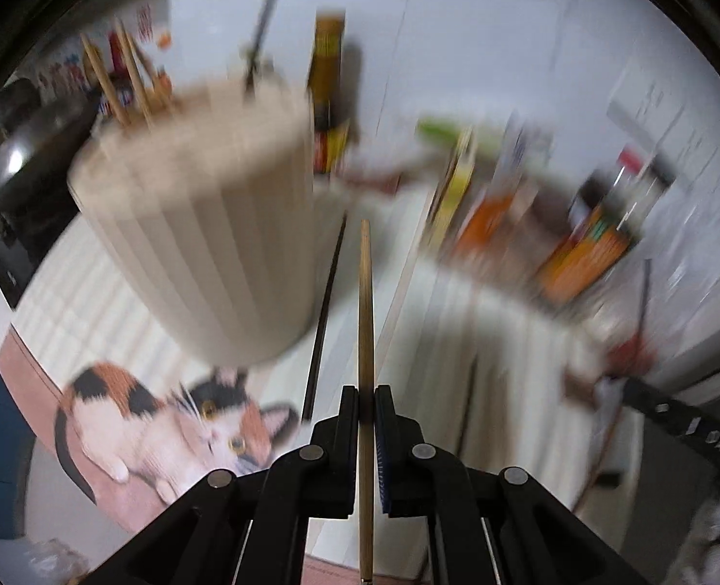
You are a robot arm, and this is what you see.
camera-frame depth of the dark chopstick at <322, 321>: 29 cm.
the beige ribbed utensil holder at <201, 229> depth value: 12 cm.
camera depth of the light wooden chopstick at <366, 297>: 14 cm.
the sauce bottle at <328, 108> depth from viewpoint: 32 cm.
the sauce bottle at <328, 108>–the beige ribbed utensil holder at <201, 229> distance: 28 cm.
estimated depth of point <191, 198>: 10 cm.
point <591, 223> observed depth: 24 cm.
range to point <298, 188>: 15 cm.
